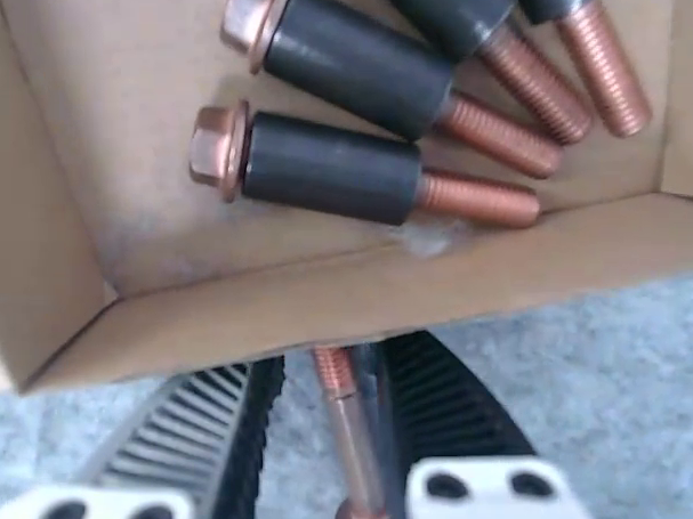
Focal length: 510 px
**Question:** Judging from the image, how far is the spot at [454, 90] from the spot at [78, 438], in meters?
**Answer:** Around 0.119 m, point to point.

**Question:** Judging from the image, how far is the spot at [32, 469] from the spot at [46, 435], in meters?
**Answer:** Around 0.011 m, point to point.

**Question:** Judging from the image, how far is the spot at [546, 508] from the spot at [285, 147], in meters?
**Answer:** Around 0.075 m, point to point.

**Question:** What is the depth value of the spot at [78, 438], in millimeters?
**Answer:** 124 mm from the camera.

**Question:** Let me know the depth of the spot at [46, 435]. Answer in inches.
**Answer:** The spot at [46, 435] sits about 4.9 in away.

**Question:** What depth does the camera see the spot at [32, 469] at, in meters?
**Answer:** About 0.127 m from the camera.

